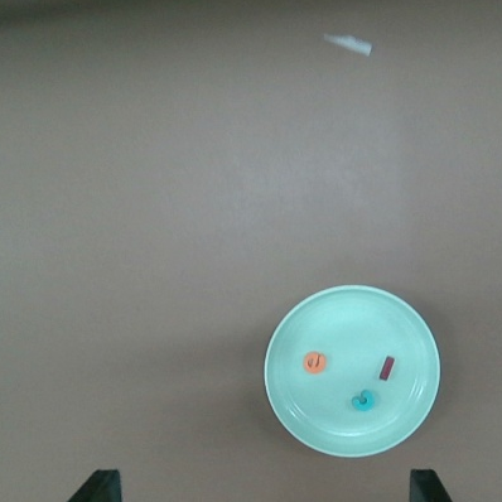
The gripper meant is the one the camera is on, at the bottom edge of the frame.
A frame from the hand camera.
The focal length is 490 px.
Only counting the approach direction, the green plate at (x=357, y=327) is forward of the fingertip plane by 40cm.
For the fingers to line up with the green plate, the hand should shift 8cm to the right.
